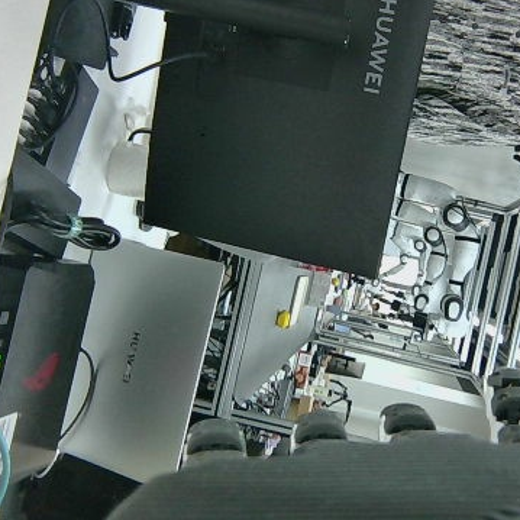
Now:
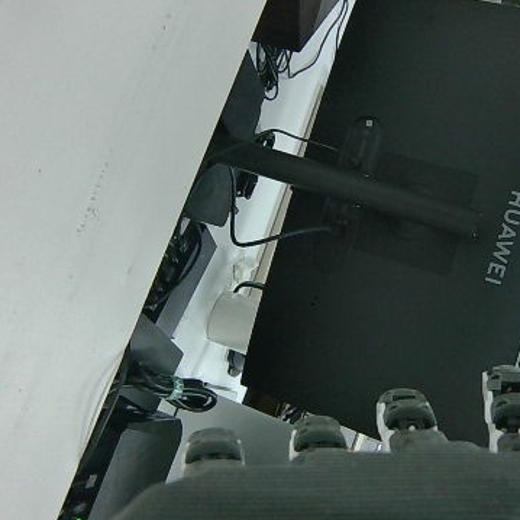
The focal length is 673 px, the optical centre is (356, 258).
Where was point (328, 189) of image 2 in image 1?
[196, 8]
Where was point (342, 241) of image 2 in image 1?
[223, 67]
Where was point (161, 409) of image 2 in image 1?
[69, 255]
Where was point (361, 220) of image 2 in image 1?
[239, 44]
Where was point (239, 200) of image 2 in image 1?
[116, 41]
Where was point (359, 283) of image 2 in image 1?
[245, 108]
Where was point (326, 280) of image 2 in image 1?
[212, 109]
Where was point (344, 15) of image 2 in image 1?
out of view
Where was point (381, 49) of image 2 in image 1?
out of view
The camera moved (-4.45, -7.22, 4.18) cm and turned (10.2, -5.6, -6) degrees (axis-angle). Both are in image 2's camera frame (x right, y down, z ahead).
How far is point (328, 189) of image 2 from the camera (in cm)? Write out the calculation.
In image 1: (196, 8)
Lens distortion: small
Without the rotation = (196, 8) rotated by (-10.2, 5.6, 6) degrees = (289, 129)
Parallax in y = 129 - 189 = -60 px
Pixels from centre = 129 - 258 = -129 px
Depth = (focal length * move down - pixels from centre * move ahead) / parallax = (673 * (-7.22) - (-129) * 4.18) / (-60) = (-4859.06 - (-539.22)) / (-60) = -4319.84 / (-60) = 72.0 cm
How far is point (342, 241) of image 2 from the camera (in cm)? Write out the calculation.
In image 1: (223, 67)
Lens distortion: small
Without the rotation = (223, 67) rotated by (-10.2, 5.6, 6) degrees = (307, 184)
Parallax in y = 184 - 241 = -57 px
Pixels from centre = 184 - 258 = -74 px
Depth = (focal length * move down - pixels from centre * move ahead) / parallax = (673 * (-7.22) - (-74) * 4.18) / (-57) = (-4859.06 - (-309.32)) / (-57) = -4549.74 / (-57) = 79.8 cm
